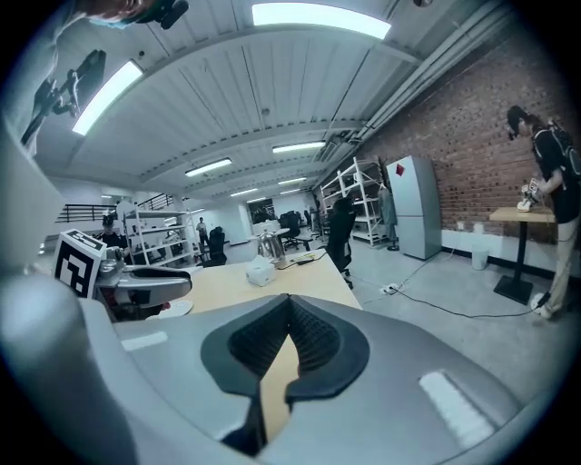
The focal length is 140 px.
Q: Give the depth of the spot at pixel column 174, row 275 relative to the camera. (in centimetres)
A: About 19.3cm.
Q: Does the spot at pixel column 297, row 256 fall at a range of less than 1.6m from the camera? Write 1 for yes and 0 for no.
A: 1
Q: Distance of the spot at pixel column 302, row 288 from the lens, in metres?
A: Approximately 0.486m.
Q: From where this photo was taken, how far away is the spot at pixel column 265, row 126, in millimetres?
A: Approximately 2315mm.
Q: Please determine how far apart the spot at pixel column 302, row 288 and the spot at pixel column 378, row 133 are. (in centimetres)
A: I get 346.2cm.
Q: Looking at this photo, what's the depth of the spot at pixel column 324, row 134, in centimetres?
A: Around 299.2cm.
